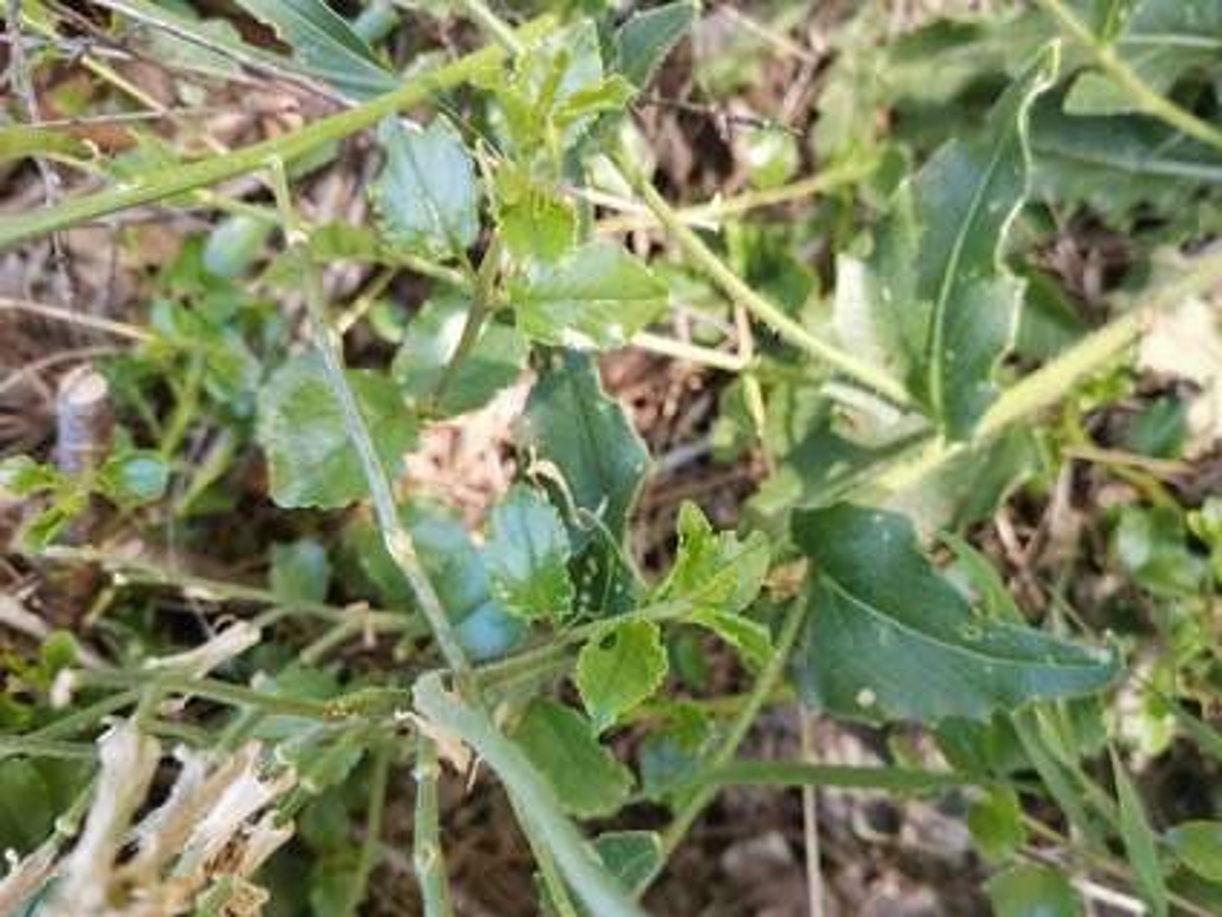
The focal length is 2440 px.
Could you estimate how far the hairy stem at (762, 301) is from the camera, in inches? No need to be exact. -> 15in.
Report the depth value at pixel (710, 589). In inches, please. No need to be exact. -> 13in.
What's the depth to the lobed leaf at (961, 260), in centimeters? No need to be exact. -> 40cm.
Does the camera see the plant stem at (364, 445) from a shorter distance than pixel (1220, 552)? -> Yes.
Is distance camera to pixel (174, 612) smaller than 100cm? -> Yes.
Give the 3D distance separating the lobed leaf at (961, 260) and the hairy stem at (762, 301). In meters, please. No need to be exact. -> 0.04m.
